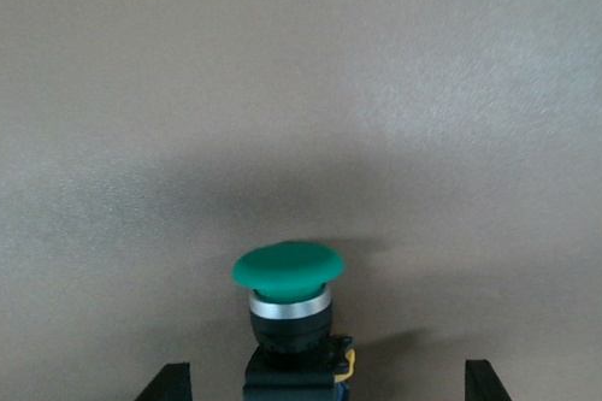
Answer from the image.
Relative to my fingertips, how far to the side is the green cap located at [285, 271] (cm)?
Left: 1.4 centimetres.
